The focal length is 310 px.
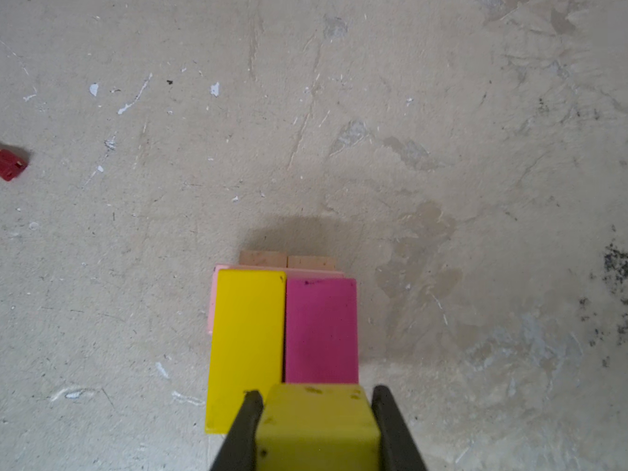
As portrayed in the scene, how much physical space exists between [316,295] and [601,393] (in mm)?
171

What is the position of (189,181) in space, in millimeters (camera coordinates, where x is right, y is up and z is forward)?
(-71, 29, 179)

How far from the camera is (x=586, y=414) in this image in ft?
0.561

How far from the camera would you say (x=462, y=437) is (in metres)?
0.165

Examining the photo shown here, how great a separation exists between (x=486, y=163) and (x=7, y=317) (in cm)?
27.8

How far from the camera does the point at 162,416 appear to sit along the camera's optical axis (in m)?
0.158

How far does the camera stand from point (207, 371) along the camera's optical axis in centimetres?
16.3

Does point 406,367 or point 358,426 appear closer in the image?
point 358,426

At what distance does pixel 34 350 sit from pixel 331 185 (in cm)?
17.6

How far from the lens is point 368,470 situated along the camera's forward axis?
7.2 cm

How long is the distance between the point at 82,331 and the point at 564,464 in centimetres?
25.8

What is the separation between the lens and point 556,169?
19.4 centimetres

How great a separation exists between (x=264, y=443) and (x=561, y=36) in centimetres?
28.2

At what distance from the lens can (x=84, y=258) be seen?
168 mm

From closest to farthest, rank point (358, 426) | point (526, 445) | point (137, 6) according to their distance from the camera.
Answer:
point (358, 426)
point (526, 445)
point (137, 6)

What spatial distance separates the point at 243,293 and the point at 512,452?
159mm

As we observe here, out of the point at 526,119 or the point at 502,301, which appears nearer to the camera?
the point at 502,301

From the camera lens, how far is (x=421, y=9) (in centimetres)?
20.8

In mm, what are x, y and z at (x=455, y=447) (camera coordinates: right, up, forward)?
(73, -102, 164)

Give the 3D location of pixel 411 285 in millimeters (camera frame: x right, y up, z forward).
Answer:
(54, -26, 177)

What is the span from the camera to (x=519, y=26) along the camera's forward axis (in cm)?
21.1

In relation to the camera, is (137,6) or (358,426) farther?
(137,6)

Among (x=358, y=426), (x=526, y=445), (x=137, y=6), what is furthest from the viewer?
(x=137, y=6)
